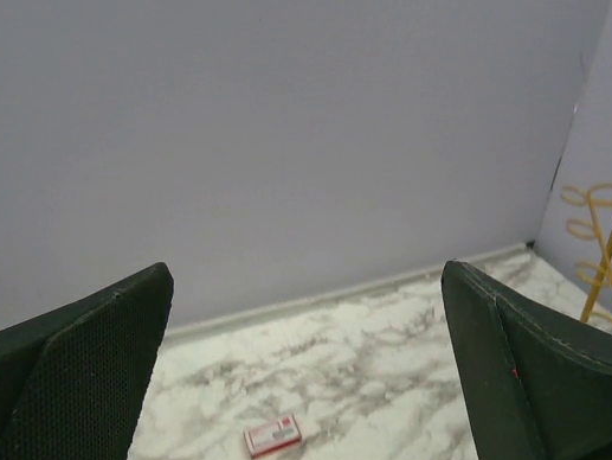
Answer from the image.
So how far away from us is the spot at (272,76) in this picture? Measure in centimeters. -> 63.6 centimeters
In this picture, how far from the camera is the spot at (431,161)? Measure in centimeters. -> 82.0 centimeters
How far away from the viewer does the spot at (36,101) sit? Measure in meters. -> 0.554 meters
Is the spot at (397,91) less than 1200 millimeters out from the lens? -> yes
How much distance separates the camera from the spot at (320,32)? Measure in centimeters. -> 62.4 centimeters
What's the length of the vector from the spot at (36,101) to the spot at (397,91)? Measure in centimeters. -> 49.4 centimeters
